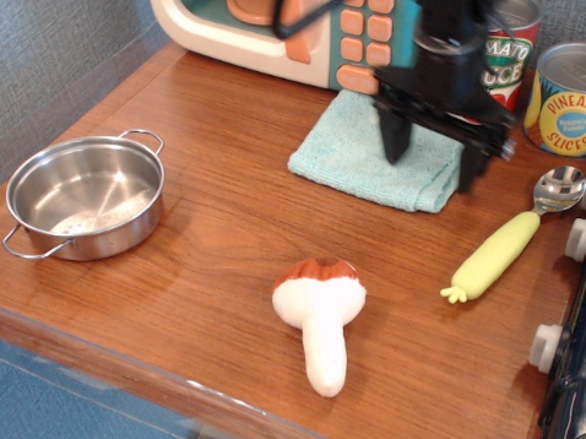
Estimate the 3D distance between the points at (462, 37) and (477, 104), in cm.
5.3
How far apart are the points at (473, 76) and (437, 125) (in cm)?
3.9
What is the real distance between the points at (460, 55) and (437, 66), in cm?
2.0
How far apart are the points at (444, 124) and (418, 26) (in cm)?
6.9
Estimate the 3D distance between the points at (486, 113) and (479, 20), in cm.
6.0
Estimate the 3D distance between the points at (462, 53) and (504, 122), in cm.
5.2
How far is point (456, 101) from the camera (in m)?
0.469
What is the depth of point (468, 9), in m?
0.419
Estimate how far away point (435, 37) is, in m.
0.437
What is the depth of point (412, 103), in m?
0.500
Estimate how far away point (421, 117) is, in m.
0.496
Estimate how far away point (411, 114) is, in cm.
50.0
